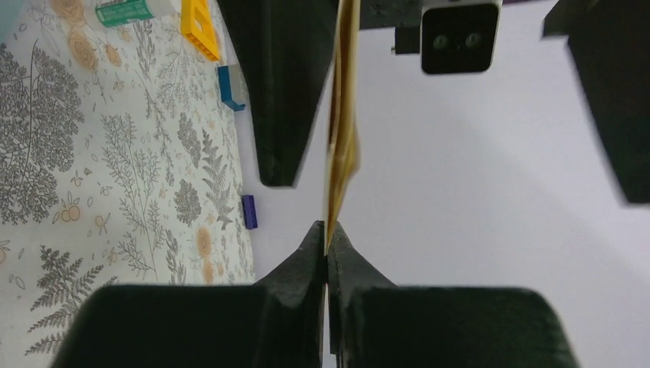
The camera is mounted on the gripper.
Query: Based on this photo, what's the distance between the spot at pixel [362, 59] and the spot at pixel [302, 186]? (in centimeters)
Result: roughly 26.4 cm
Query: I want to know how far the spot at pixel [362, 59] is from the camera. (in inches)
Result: roughly 24.4 in
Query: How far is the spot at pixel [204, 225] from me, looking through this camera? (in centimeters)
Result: roughly 45.0 cm
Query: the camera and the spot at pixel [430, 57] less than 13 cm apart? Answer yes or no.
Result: no
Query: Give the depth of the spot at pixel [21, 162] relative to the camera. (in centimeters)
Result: roughly 21.6 cm
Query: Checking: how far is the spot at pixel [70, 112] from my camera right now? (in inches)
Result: roughly 10.2 in
